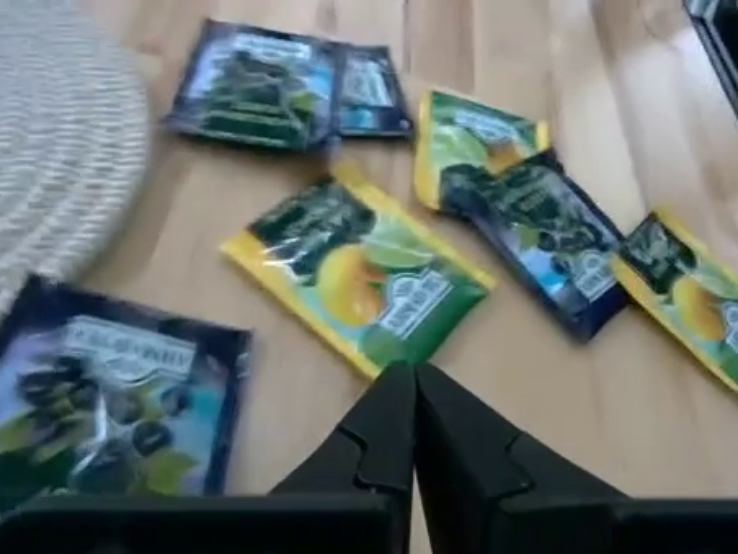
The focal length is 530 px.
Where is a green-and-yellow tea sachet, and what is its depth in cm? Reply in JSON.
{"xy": [373, 280], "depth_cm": 18.5}
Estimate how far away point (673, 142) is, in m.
0.295
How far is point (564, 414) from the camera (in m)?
0.177
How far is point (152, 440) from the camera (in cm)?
13.2
